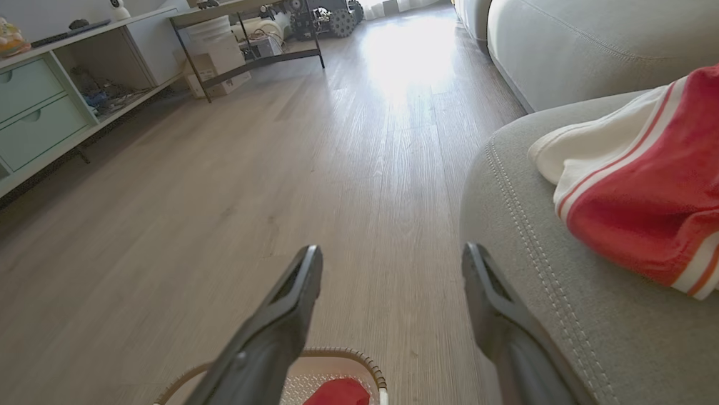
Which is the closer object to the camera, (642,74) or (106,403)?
(642,74)

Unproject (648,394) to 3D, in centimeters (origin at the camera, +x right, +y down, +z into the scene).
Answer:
(14.0, 9.4, 15.9)

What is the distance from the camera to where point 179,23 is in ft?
6.277

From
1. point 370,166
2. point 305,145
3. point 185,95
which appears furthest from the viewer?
point 185,95

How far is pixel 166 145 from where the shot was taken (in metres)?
1.732

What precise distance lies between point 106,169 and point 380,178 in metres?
1.358

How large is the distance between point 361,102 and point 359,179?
0.643m

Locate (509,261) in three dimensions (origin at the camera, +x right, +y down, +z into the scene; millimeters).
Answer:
(123, 48, 282)

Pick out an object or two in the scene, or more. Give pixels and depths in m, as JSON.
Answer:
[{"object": "dark-framed table", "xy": [249, 3], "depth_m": 1.888}, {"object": "seat garment", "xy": [704, 185], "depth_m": 0.148}]

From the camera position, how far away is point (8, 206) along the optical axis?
1.592m

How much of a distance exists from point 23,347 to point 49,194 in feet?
3.268

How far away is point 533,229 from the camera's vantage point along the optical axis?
273 millimetres

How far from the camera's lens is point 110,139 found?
204.3 centimetres

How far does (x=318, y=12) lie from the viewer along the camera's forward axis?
3055 mm

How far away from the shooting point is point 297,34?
321.9 centimetres

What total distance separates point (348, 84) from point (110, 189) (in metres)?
1.143

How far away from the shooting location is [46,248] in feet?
3.925

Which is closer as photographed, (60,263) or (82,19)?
(60,263)
